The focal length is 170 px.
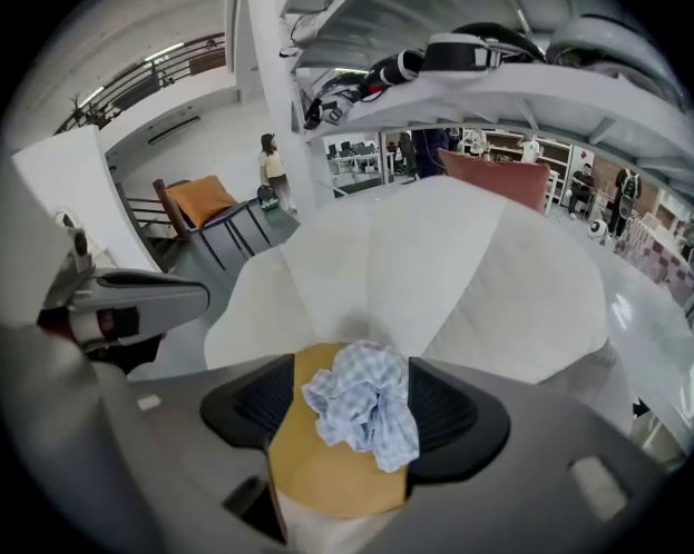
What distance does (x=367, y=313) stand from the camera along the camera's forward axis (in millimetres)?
366

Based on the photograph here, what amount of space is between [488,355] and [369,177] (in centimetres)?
141.4

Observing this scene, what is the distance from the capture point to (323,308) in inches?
15.60

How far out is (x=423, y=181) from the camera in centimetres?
27.0

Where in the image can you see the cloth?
[365, 412]

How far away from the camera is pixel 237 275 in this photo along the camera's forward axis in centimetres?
116.2

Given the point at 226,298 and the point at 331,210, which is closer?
the point at 331,210

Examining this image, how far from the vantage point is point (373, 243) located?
12.99 inches

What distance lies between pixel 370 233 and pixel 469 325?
0.24m

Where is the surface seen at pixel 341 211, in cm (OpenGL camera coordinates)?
(-1.3, 14.7, -36.4)

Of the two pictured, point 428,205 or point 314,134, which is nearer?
point 428,205

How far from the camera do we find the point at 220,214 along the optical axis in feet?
3.46

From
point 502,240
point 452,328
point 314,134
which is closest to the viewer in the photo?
point 502,240

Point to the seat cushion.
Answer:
[324, 473]

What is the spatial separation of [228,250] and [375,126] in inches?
67.93

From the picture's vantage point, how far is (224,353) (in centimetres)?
35.9

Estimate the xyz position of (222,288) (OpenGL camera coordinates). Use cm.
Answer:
(-91.3, -8.6, -107.2)

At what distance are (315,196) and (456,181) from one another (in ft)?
3.18

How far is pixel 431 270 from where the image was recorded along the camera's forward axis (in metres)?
0.25
